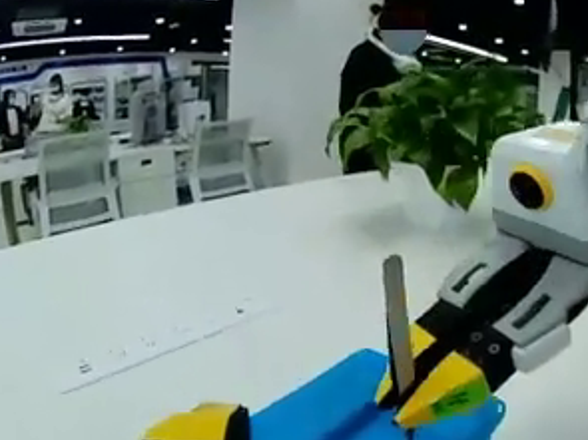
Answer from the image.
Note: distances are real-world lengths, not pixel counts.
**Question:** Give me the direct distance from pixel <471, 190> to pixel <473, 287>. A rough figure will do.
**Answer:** Approx. 19 inches.

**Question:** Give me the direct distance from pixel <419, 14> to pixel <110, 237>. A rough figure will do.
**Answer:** Approx. 58 inches.

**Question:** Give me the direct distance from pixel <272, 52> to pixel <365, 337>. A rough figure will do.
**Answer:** Approx. 131 inches.

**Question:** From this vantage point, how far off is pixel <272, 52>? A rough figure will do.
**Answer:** Approx. 133 inches.

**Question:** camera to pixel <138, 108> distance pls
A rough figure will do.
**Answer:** Approx. 128 inches.

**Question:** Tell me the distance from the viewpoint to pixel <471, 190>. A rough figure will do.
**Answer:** Approx. 26 inches.

